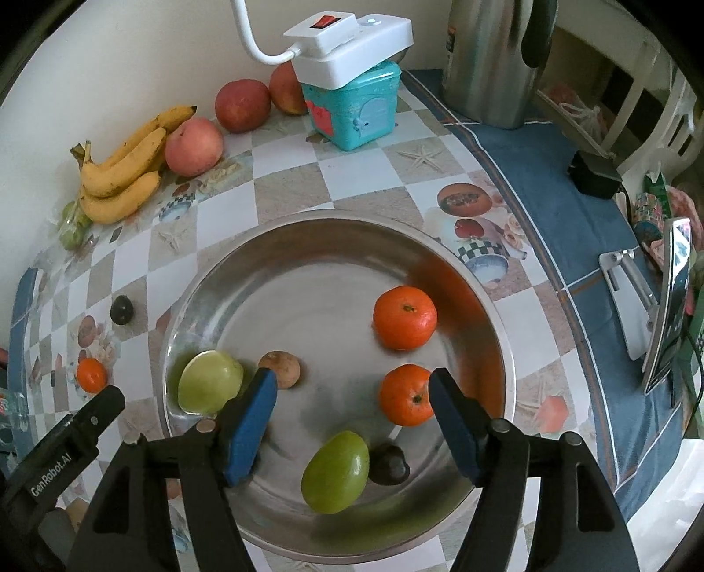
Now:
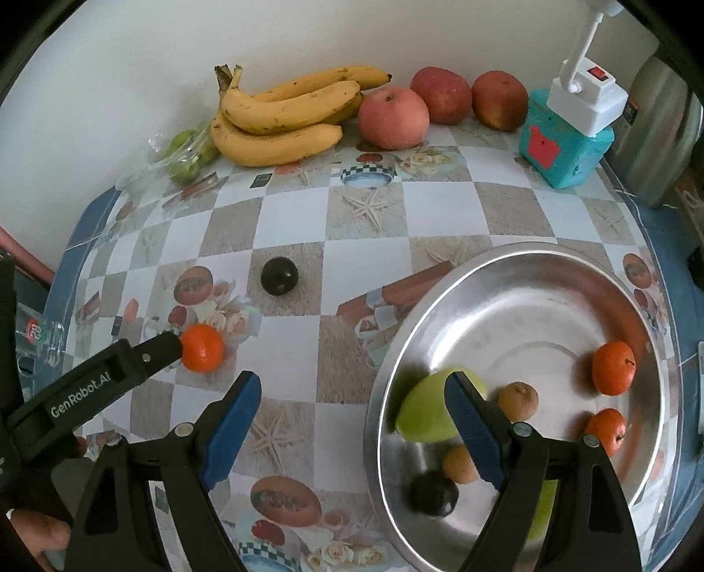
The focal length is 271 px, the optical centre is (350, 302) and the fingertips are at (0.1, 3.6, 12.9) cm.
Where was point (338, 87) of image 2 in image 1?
[147, 140]
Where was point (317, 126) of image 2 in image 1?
[140, 178]
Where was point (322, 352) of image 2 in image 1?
[151, 359]
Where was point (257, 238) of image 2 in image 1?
[113, 284]
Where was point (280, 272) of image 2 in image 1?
[120, 307]
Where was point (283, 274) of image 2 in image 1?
[122, 308]
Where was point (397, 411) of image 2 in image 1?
[176, 392]
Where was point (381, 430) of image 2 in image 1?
[166, 408]
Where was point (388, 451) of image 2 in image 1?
[178, 422]
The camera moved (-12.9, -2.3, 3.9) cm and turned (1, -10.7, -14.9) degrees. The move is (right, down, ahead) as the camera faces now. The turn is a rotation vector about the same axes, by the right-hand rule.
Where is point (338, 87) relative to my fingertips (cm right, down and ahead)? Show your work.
In image 1: (147, 140)
Lens distortion: too large to triangulate
Estimated depth ≈ 21.0 cm
Right of the camera ≈ -1.2 cm
Down from the camera ≈ -21.7 cm
Offset = (right, down, depth) - fingertips = (-1.2, -21.7, 21.0) - (0.1, 3.6, 12.9) = (-1.3, -25.3, 8.1) cm
Between the fingers? no
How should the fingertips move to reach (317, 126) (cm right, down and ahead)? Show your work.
In image 1: (140, 178)
Lens distortion: too large to triangulate
Estimated depth ≈ 23.5 cm
Right of the camera ≈ -3.5 cm
Down from the camera ≈ -18.1 cm
Offset = (right, down, depth) - fingertips = (-3.5, -18.1, 23.5) - (0.1, 3.6, 12.9) = (-3.6, -21.7, 10.6) cm
Between the fingers? no
